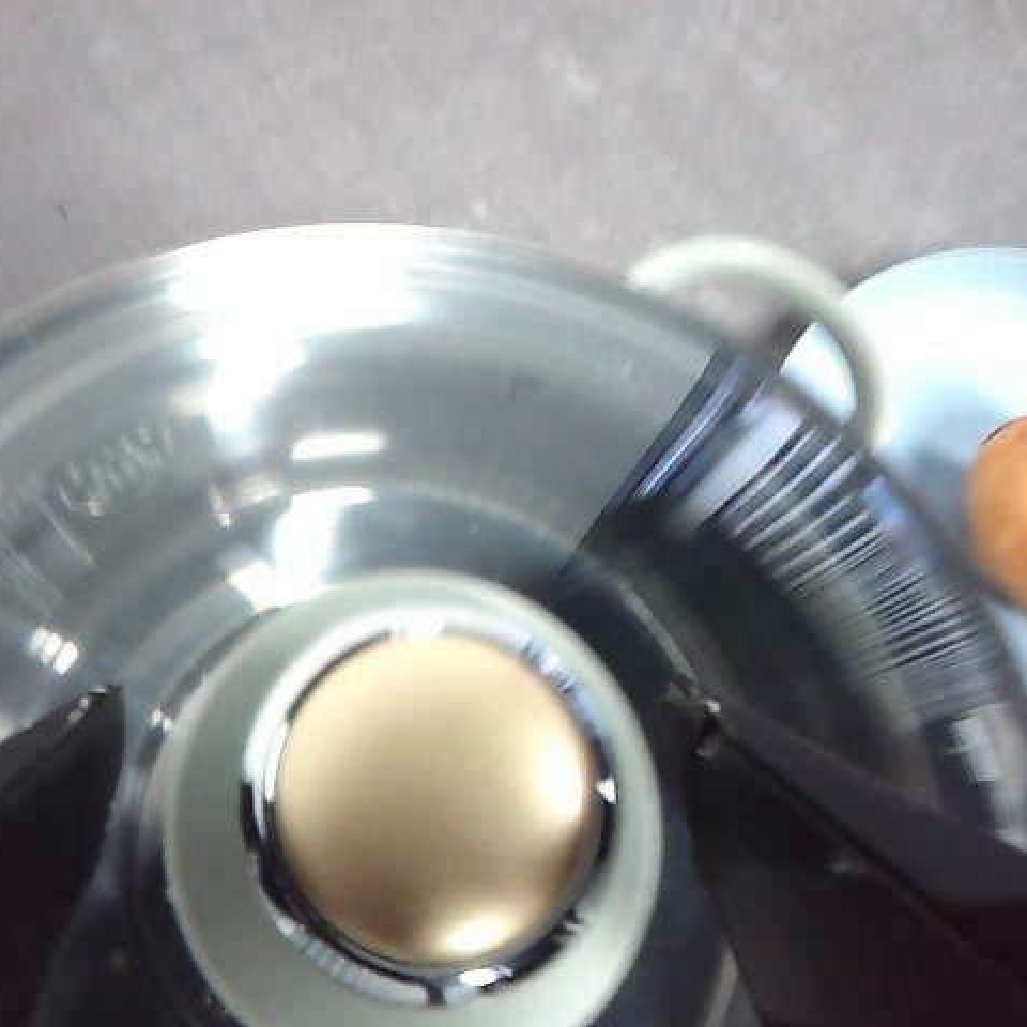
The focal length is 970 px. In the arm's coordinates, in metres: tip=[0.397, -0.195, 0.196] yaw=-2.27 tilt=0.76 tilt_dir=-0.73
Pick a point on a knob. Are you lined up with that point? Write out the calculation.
Knob: at (433, 794)
Going straight down, the gripper lands at: (394, 710)
Error right in the picture ≈ 0.003 m
Error up in the picture ≈ -0.013 m
Picture right, in the arm's axes = (cos(yaw), sin(yaw)) = (cos(-2.27), sin(-2.27)) = (-0.644, -0.765)
Picture up, in the arm's axes = (-sin(yaw), cos(yaw)) = (0.765, -0.644)
Move = error right × picture right + error up × picture up = 0.003 × (-0.644, -0.765) + (-0.013) × (0.765, -0.644) = (-0.012, 0.006) m
Target = tip + move = (0.397, -0.195) + (-0.012, 0.006) = (0.385, -0.189) m
Distance to move = √((-0.012)² + 0.006²) = 0.013 m
Lined up (within 0.02 m)? 0.013 < 0.02, so yes
